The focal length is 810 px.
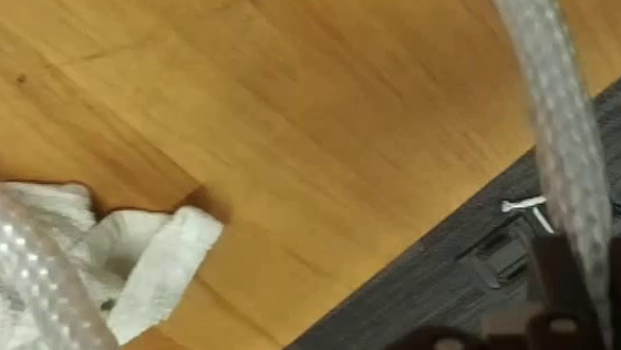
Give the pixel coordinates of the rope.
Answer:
(544,43)

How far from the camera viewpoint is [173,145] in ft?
1.252

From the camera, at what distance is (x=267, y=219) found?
1.335ft

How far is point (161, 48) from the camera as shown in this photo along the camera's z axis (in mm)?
358

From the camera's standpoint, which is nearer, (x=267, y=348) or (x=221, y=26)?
(x=221, y=26)

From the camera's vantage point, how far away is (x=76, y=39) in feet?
1.162

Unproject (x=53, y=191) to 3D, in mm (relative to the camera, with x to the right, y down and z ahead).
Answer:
(-111, 7, 381)

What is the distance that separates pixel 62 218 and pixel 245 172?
0.082 metres

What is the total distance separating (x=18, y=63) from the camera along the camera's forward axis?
14.05 inches

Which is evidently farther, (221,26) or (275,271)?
(275,271)

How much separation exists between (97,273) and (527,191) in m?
1.221

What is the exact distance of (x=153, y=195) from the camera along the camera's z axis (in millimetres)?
393

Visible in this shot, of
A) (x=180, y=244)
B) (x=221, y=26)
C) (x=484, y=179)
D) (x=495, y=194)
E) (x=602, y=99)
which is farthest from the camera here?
(x=495, y=194)

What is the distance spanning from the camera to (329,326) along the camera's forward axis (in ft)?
5.408

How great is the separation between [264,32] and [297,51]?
0.017m

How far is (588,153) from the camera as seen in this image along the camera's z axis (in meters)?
0.154

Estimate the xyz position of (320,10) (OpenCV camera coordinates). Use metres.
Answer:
(0.005, -0.071, 0.355)

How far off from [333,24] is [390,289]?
4.185 ft
